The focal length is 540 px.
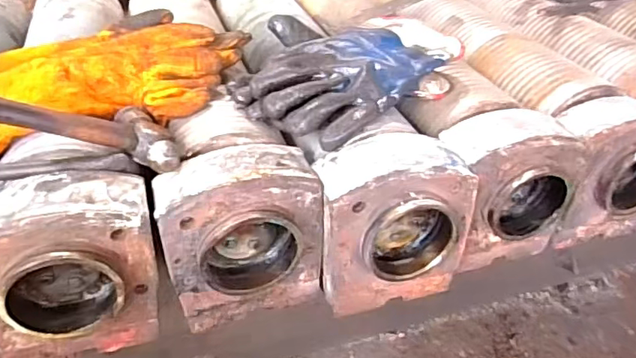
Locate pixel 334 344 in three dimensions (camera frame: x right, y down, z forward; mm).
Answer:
(33, 321, 1075)

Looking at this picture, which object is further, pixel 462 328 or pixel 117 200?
pixel 462 328

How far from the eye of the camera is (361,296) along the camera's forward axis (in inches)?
23.86

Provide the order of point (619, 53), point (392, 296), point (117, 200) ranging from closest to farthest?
point (117, 200), point (392, 296), point (619, 53)

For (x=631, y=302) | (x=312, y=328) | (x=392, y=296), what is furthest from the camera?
(x=631, y=302)

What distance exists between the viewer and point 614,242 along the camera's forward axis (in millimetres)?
1332

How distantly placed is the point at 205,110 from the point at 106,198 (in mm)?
157

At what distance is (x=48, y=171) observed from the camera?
1.650 ft

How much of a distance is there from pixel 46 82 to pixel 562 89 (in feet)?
2.076

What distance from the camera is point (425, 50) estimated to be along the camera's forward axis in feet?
2.170

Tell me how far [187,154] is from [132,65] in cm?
16.7

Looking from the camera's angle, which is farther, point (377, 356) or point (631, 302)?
point (631, 302)

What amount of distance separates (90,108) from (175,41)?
13.9 centimetres

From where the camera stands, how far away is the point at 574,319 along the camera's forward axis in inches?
47.51

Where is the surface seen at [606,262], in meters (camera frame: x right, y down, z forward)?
(0.699, 0.199, 1.328)

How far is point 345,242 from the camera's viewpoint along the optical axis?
1.803ft

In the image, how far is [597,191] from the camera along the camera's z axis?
0.670m

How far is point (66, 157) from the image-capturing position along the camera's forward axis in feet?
1.680

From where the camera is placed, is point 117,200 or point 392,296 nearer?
point 117,200

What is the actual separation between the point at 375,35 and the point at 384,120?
0.452 feet

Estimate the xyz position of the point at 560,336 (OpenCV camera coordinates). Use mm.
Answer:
(511, 329, 1166)

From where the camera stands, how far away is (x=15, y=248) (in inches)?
17.76

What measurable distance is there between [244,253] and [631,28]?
32.45 inches
